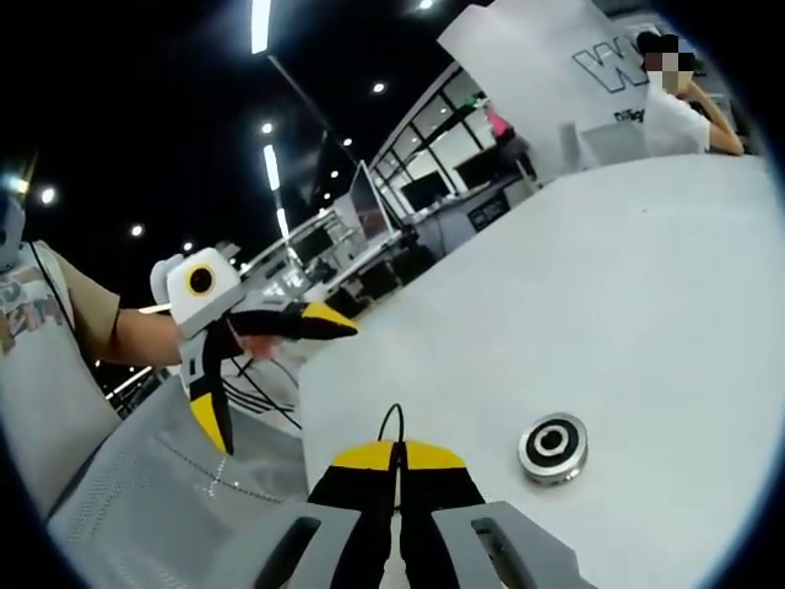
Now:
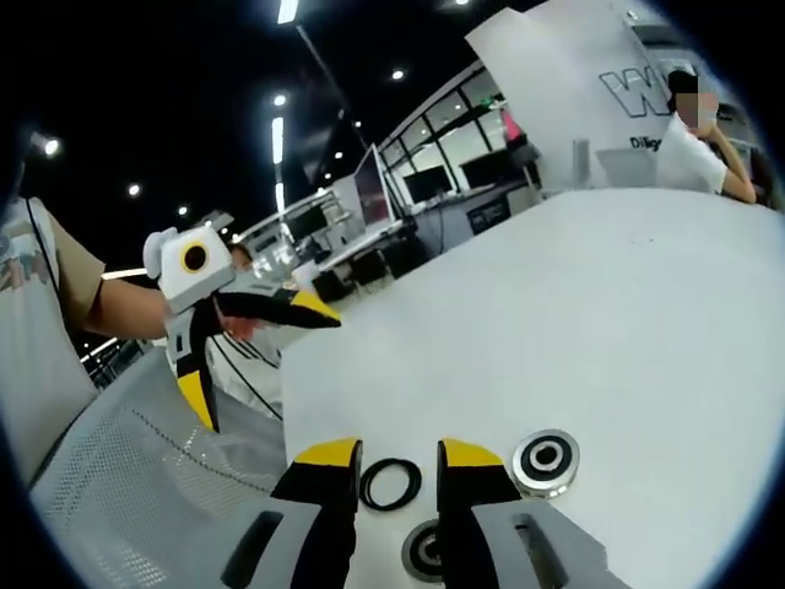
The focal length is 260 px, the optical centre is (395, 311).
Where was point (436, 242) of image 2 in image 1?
[437, 247]
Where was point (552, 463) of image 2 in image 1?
[558, 447]
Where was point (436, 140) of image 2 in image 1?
[427, 147]
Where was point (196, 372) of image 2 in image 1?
[208, 394]
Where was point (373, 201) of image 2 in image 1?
[371, 216]
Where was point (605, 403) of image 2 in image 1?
[611, 380]
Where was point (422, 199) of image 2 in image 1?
[423, 206]
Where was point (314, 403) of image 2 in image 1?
[331, 416]
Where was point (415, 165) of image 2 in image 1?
[410, 174]
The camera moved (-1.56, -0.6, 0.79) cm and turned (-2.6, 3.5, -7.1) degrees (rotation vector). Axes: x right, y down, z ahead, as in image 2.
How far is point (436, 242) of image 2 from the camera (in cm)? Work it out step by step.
In image 1: (437, 247)
Lens distortion: small
With the camera's turn undone = (437, 247) rotated by (2.6, -3.5, 7.1) degrees = (430, 240)
Parallax in x = 430 - 436 = -6 px, too small to triangulate
Estimated depth ~ 232.8 cm
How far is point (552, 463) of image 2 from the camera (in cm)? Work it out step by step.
In image 1: (558, 447)
Lens distortion: too large to triangulate
Estimated depth ~ 10.8 cm
